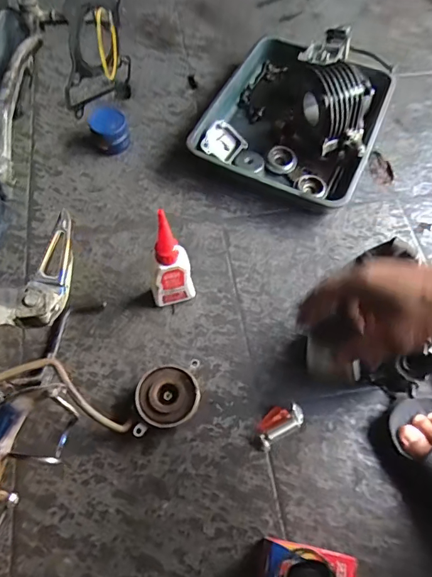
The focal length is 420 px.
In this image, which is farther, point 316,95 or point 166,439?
point 316,95

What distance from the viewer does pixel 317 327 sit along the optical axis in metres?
0.388

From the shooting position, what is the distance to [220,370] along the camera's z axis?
0.554 metres

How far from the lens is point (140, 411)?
496 millimetres

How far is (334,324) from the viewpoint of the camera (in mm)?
379

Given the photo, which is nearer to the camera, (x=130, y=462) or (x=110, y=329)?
(x=130, y=462)

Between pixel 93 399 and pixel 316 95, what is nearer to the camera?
pixel 93 399

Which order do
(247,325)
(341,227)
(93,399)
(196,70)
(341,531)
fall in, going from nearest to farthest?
(341,531) < (93,399) < (247,325) < (341,227) < (196,70)

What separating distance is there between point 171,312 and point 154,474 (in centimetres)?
20.9

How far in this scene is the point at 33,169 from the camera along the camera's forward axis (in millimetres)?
712

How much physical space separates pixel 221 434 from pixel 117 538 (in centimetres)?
16.0

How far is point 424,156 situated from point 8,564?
83.5 cm

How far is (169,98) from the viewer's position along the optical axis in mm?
823

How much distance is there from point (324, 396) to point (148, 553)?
0.893ft

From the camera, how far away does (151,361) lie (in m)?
0.559

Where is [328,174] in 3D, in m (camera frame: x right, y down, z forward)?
(0.192, -0.194, 0.716)

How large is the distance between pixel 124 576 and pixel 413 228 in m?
0.612

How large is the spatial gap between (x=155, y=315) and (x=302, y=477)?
0.918 ft

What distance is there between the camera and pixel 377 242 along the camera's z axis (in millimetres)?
649

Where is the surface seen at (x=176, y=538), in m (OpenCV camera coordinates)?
(-0.043, 0.277, 0.465)

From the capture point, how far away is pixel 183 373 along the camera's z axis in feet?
1.695

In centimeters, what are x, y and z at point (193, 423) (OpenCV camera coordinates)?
(-2.8, 16.8, 52.2)

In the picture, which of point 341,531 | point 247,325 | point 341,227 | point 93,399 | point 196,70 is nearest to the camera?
point 341,531
